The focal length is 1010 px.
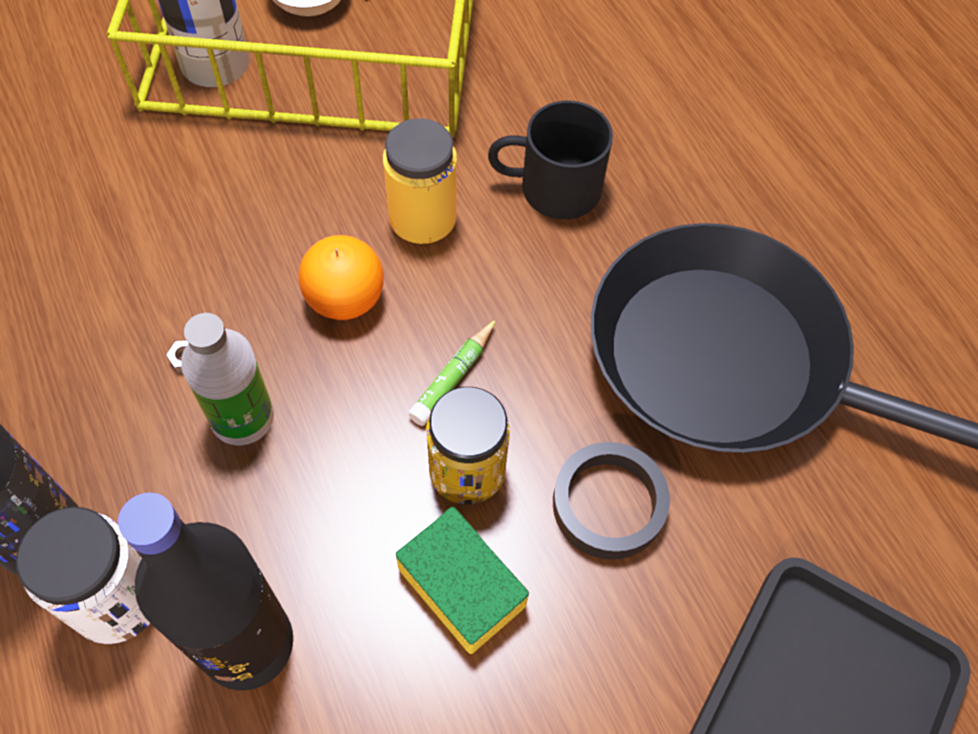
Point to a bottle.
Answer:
(225,380)

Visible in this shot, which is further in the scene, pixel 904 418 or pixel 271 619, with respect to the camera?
pixel 904 418

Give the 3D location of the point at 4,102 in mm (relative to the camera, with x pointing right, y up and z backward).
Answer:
(-518, 282, -1076)

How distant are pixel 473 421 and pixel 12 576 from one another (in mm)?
407

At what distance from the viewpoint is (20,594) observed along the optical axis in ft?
2.728

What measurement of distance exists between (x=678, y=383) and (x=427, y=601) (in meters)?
0.308

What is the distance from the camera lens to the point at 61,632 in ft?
2.685

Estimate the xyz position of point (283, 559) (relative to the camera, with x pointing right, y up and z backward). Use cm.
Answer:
(-17.4, -16.3, -85.2)

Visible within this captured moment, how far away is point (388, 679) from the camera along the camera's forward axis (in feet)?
2.653

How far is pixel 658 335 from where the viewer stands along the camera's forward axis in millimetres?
960

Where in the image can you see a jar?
(82,573)

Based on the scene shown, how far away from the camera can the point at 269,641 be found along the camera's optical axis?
740 mm

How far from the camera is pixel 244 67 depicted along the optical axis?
3.609 feet

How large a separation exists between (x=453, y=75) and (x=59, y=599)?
0.595 meters

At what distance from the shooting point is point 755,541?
2.859ft

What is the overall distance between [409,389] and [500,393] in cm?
8.5

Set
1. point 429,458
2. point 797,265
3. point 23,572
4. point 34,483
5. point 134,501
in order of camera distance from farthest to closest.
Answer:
point 797,265
point 429,458
point 34,483
point 23,572
point 134,501

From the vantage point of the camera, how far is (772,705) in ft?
2.639

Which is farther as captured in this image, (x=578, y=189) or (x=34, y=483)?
(x=578, y=189)
